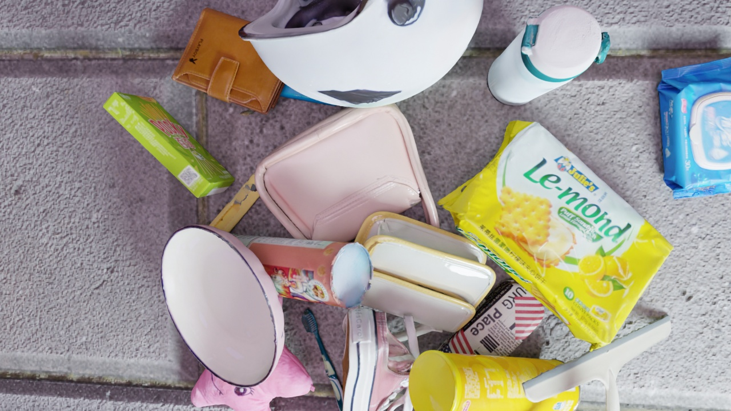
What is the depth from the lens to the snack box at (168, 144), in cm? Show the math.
Edges: (117, 92), (221, 192)
Physical span across the line of sight ≈ 17.7 cm
Span in pixels = √((221 − 117)² + (192 − 92)²) = 144 px
Focal length ≈ 520 px
Depth = focal length × physical span ÷ span in pixels = 520 × 17.7 ÷ 144 = 63.9 cm
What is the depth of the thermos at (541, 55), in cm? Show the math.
Edges: (488, 88), (598, 23)
Physical span across the line of sight ≈ 12.9 cm
Span in pixels = √((598 − 488)² + (88 − 23)²) = 128 px
Depth = focal length × physical span ÷ span in pixels = 520 × 12.9 ÷ 128 = 52.4 cm
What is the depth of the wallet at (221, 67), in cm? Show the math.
Edges: (187, 43), (283, 84)
Physical span across the line of sight ≈ 12.8 cm
Span in pixels = √((283 − 187)² + (84 − 43)²) = 104 px
Depth = focal length × physical span ÷ span in pixels = 520 × 12.8 ÷ 104 = 64.0 cm
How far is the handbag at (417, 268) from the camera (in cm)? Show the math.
Edges: (354, 240), (491, 289)
Physical span across the line of sight ≈ 17.5 cm
Span in pixels = √((491 − 354)² + (289 − 240)²) = 145 px
Depth = focal length × physical span ÷ span in pixels = 520 × 17.5 ÷ 145 = 62.8 cm
